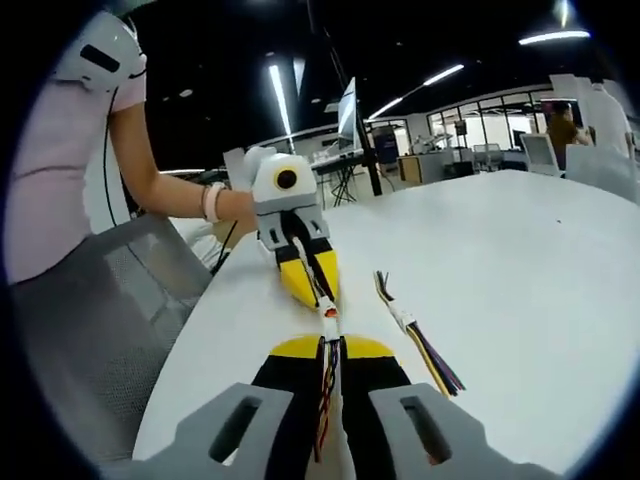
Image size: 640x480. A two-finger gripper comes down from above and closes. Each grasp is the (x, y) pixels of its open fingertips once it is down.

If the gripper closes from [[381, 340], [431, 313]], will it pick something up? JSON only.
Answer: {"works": true}

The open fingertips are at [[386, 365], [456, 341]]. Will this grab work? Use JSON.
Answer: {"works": false, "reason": "misses"}

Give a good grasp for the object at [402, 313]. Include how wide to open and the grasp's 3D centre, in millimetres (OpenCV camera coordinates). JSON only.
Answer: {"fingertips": [[389, 334], [423, 317]], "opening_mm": 32, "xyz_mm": [62, 65, 148]}

